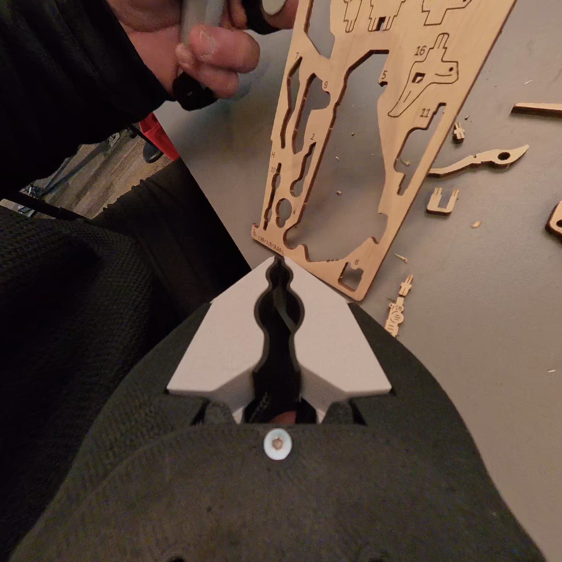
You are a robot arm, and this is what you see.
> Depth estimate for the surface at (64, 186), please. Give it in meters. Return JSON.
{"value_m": 2.22}
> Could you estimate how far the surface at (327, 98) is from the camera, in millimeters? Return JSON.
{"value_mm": 174}
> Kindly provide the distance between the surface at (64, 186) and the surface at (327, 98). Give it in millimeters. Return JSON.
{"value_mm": 3010}
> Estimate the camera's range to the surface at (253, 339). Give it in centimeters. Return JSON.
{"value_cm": 8}
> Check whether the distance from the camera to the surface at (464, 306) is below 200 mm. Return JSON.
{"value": true}
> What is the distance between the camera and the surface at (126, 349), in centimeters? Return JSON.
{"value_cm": 15}
